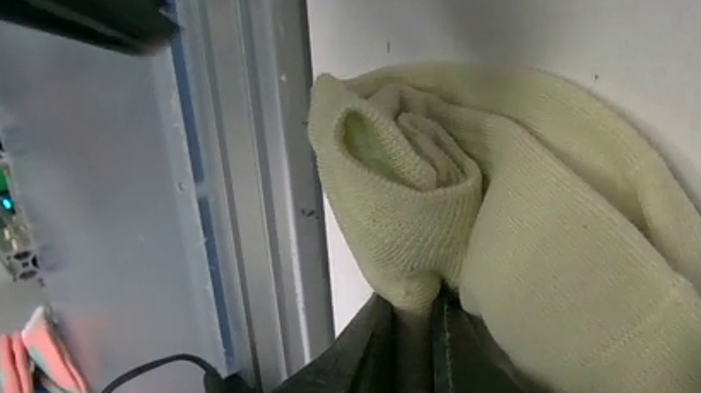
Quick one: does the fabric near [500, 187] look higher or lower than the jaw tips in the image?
Higher

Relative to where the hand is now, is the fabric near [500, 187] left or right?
Right

